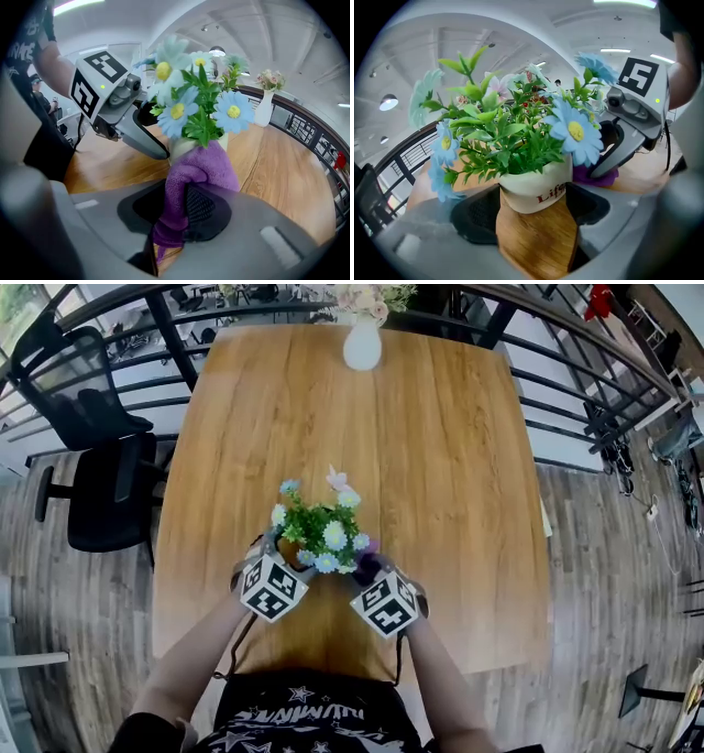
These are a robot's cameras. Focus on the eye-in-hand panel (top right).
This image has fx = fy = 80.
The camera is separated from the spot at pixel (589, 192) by 6.1 cm.
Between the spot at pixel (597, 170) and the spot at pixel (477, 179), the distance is 25.0 cm.
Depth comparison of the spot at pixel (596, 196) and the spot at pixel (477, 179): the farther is the spot at pixel (477, 179).
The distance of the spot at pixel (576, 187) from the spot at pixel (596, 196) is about 3.4 cm.
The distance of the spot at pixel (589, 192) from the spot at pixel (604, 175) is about 7.2 cm.
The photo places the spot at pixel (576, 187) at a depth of 8.3 cm.
